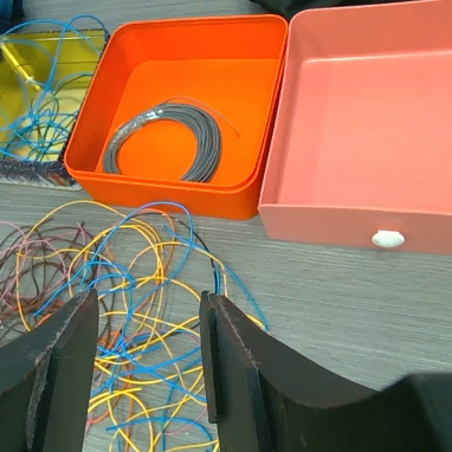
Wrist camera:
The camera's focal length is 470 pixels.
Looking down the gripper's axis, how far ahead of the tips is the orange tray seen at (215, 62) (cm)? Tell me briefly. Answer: 38.9 centimetres ahead.
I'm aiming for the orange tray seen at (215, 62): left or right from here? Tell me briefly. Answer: The orange tray seen at (215, 62)? right.
